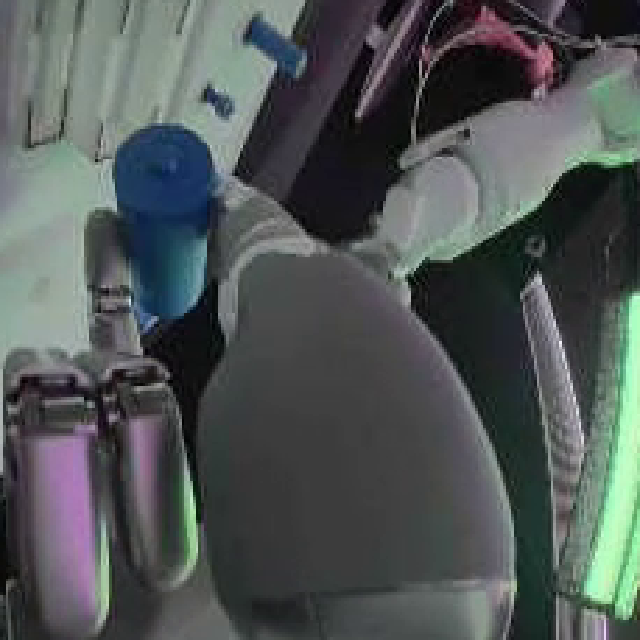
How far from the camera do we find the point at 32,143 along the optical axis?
10.3cm

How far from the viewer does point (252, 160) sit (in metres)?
0.432

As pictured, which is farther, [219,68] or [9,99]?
[219,68]

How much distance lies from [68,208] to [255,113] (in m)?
0.228

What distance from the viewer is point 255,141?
1.302 feet

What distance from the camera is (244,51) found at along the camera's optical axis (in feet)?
0.780

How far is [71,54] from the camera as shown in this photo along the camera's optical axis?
0.098 metres

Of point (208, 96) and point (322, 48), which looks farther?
point (322, 48)

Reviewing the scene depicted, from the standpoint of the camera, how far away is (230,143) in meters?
0.322

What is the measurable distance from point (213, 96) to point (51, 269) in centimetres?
13.3

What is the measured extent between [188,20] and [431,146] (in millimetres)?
330

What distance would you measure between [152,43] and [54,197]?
77 millimetres

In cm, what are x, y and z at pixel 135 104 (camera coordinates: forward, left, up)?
(14.1, 7.8, 7.9)

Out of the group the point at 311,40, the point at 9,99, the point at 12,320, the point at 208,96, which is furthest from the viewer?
the point at 311,40

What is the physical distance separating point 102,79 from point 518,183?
438mm

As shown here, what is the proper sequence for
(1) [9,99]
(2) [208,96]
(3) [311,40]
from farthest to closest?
1. (3) [311,40]
2. (2) [208,96]
3. (1) [9,99]

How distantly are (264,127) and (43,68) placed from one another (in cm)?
32.1

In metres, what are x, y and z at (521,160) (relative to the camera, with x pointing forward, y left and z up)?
(0.412, -0.245, 0.143)

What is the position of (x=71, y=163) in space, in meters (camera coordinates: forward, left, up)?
(0.142, 0.114, 0.061)

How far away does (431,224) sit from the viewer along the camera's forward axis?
40.0 centimetres

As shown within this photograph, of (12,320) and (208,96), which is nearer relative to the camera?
(12,320)

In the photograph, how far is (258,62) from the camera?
0.274 meters

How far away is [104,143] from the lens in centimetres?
13.5
